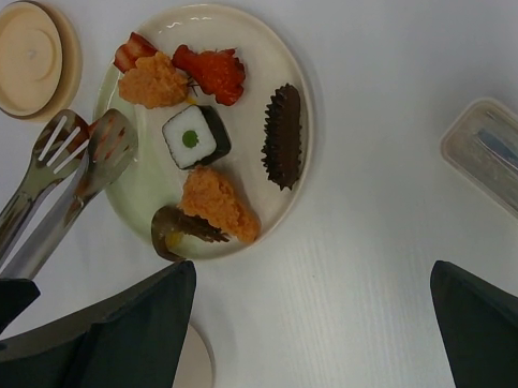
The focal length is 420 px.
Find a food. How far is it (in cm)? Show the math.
Position in the image: (218, 72)
Opposite edges: (198, 84), (230, 49)
Size in the image = √((230 − 198)² + (84 − 49)²) = 47 px
Actual size ≈ 3.6 cm
Depth = focal length × actual size ÷ size in the image = 420 × 3.6 ÷ 47 = 32.2 cm
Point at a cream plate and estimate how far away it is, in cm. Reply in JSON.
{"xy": [151, 184], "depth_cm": 36.9}
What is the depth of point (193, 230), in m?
0.347
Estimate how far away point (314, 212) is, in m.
0.331
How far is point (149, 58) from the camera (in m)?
0.319
